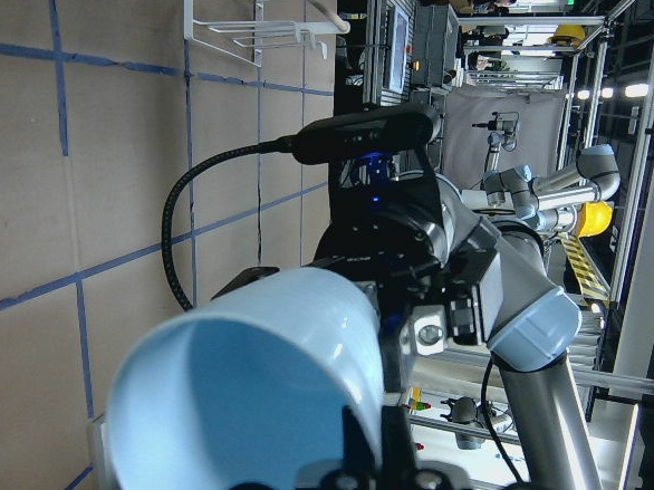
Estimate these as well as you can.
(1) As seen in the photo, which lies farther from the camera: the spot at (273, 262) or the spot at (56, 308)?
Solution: The spot at (273, 262).
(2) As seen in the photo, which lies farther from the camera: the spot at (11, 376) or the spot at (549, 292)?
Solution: The spot at (11, 376).
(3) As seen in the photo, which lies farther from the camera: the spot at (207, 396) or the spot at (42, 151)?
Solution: The spot at (42, 151).
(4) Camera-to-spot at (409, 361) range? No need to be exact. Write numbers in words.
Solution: One hundred ninety-six millimetres.
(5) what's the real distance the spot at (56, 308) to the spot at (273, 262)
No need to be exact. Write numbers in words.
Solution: Five hundred ninety-six millimetres.
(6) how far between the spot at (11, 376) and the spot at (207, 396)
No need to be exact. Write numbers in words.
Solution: Four hundred fifty millimetres.
